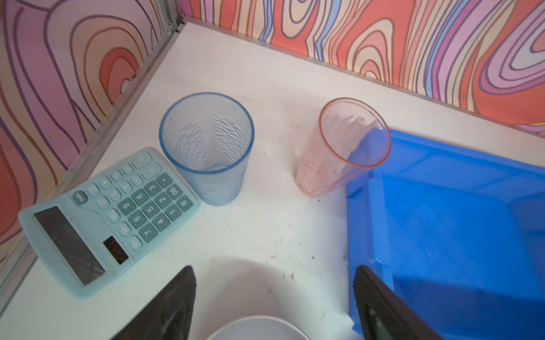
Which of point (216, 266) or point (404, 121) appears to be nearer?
point (216, 266)

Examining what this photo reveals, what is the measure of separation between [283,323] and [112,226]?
0.720ft

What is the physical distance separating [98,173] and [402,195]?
1.568ft

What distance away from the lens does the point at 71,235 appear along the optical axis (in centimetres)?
22.8

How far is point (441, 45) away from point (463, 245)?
37.0cm

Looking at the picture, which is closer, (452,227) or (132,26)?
(452,227)

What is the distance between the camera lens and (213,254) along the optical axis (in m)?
0.275

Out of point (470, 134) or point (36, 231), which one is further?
point (470, 134)

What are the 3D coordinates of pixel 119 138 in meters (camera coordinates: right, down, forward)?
(-0.233, -0.046, 0.312)

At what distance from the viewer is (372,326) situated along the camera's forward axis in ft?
0.265

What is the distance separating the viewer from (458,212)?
0.360 m

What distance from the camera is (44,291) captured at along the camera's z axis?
23.4cm

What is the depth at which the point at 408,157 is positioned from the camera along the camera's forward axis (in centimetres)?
31.4

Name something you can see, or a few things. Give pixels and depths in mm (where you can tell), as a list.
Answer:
- tabletop (266, 230): 298 mm
- blue cup (207, 148)

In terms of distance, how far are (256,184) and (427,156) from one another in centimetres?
26.5

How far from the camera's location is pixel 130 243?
24.2 centimetres

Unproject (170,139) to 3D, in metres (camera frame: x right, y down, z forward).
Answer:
(-0.097, -0.028, 0.195)

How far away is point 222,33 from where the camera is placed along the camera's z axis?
437mm
